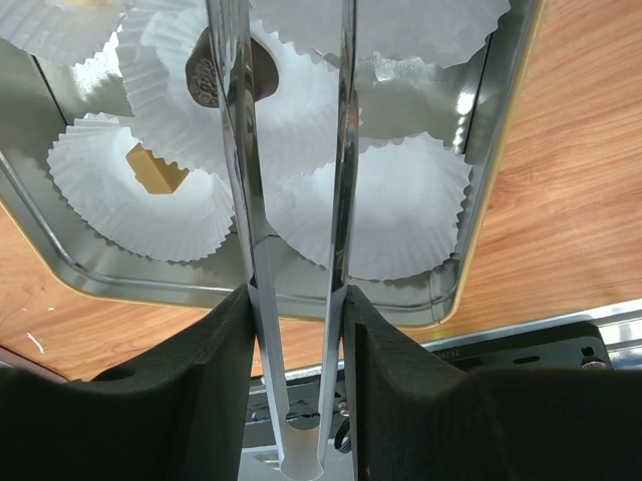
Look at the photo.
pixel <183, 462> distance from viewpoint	7.0 centimeters
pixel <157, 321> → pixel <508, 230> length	24.8 centimeters
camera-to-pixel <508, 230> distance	21.6 centimeters
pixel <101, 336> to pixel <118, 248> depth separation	12.4 centimeters
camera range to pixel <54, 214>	19.6 centimeters
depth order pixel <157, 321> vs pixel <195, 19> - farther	Pixel <157, 321>
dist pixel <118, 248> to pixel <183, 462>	18.0 centimeters
